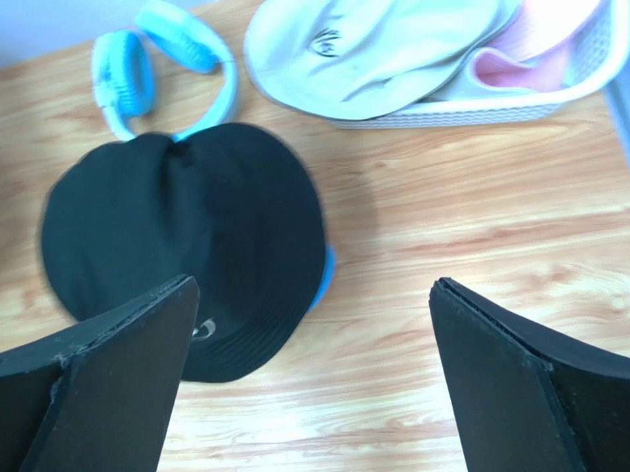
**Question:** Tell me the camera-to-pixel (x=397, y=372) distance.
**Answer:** 46.0 centimetres.

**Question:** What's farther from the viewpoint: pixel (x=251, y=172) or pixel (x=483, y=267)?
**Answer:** Pixel (x=483, y=267).

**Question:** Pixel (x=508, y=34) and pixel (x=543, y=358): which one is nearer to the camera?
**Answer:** Pixel (x=543, y=358).

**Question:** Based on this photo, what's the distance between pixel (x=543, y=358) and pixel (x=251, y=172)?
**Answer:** 30.7 centimetres.

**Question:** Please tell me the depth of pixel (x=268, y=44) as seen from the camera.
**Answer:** 45.2 centimetres.

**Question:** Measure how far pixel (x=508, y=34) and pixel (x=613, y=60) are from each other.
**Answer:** 10.4 centimetres.

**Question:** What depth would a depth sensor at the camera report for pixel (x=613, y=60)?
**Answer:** 40.0 centimetres.

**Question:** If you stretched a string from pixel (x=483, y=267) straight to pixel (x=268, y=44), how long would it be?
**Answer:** 33.6 centimetres.

